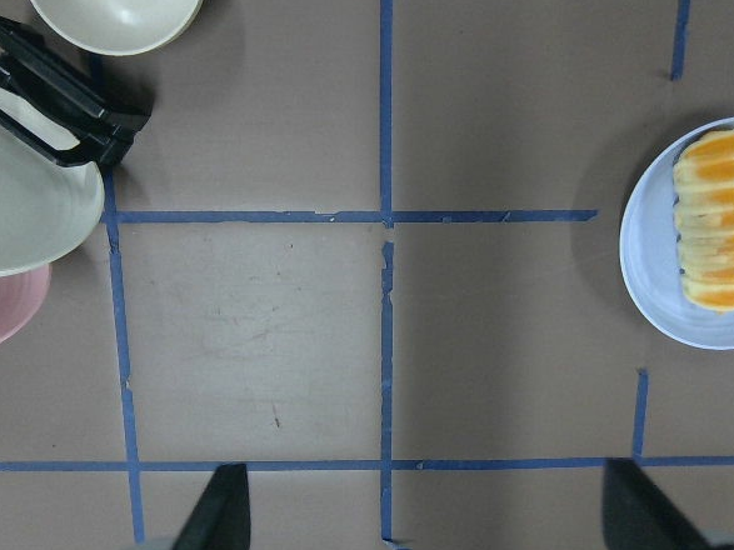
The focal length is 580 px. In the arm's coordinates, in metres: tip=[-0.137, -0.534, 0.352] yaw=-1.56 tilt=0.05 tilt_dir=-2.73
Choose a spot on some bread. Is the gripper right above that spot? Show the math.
Bread: pixel (715, 174)
Where the gripper would land: (384, 266)
Error right in the image ≈ 0.265 m
Error up in the image ≈ 0.076 m
Image right, in the arm's axes = (cos(yaw), sin(yaw)) = (cos(-1.56), sin(-1.56)) = (0.011, -1.000)
Image up, in the arm's axes = (-sin(yaw), cos(yaw)) = (1.000, 0.011)
Move = error right × image right + error up × image up = 0.265 × (0.011, -1.000) + 0.076 × (1.000, 0.011) = (0.079, -0.264) m
Target = tip + move = (-0.137, -0.534) + (0.079, -0.264) = (-0.058, -0.798) m
Length of the move = √(0.079² + (-0.264)²) = 0.276 m
Lined up (within 0.02 m)? 0.276 ≥ 0.02, so no
